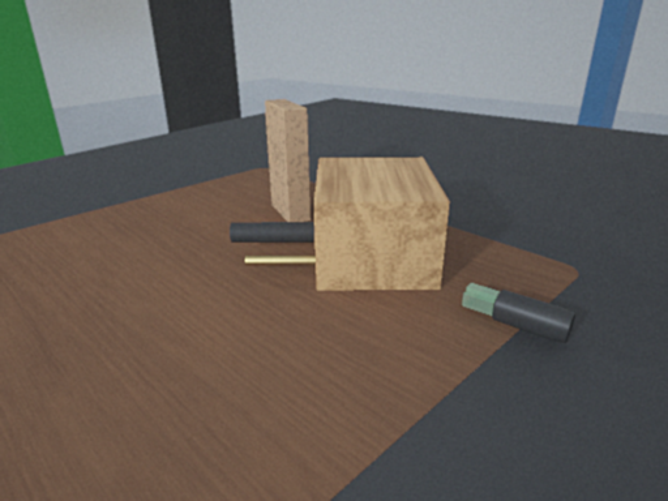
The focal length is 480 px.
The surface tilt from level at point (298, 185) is 90°.
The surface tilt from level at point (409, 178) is 0°.
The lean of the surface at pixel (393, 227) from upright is 0°.
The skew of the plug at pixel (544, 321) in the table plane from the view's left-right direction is 37°.
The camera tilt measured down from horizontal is 26°.
